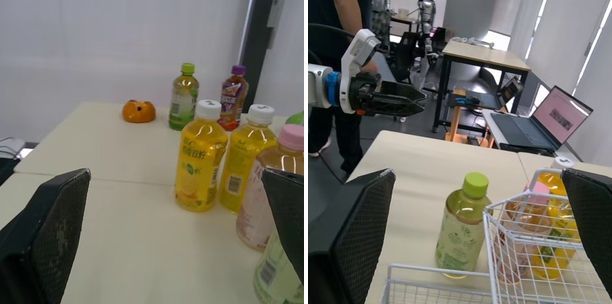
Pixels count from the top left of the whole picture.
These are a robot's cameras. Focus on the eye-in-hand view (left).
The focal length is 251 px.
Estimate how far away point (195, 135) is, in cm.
30.8
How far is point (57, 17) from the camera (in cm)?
75.0
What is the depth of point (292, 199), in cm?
8.1
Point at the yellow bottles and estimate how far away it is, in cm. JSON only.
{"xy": [201, 158], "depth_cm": 31.2}
